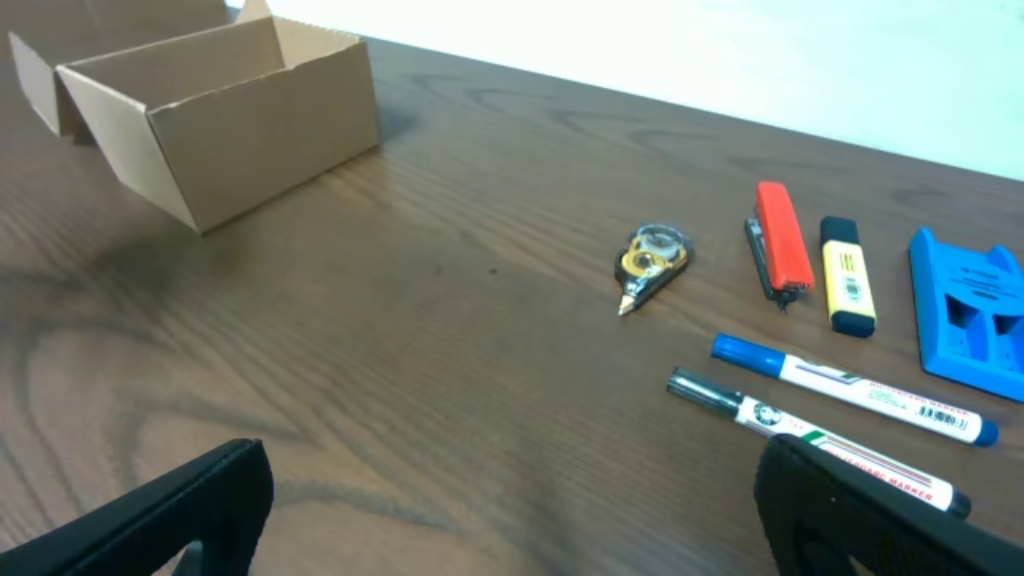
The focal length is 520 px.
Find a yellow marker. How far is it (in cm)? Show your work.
Location: (852, 306)
Edges: (825, 279), (866, 273)
Apparent span = √((866 - 825)² + (279 - 273)²) = 41 px
Real span ≈ 2.8 cm
Distance from the camera = focal length · real span / apparent span = 520 · 2.8 / 41 = 35.5 cm
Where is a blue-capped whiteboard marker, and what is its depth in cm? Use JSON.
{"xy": [925, 413], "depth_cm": 26.7}
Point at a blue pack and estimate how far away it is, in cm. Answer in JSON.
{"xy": [968, 282], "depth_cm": 32.2}
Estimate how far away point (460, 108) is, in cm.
58.3
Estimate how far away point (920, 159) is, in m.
0.504
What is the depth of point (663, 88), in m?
0.604
